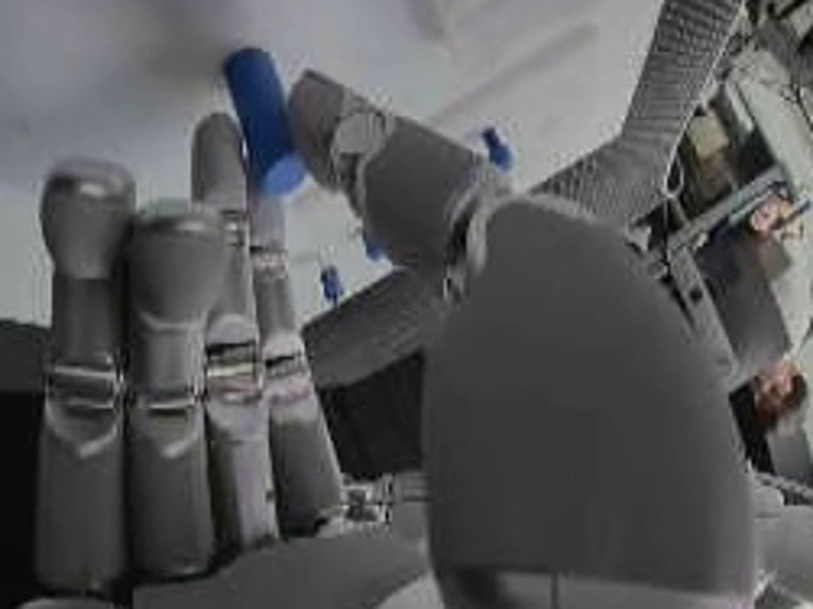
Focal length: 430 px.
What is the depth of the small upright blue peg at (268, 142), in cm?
12.1
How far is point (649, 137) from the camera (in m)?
0.363
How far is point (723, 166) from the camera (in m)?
1.135
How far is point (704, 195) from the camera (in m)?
1.172
